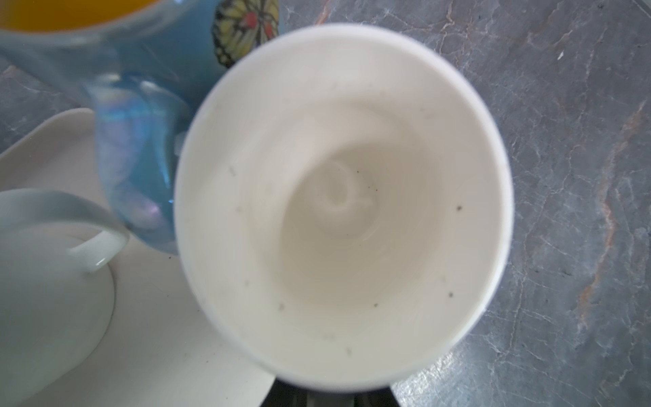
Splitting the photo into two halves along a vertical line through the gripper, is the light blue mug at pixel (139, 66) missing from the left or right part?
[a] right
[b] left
a

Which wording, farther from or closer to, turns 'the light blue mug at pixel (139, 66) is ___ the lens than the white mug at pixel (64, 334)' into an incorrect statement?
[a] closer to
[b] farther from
b

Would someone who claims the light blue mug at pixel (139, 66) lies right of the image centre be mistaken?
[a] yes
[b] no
a

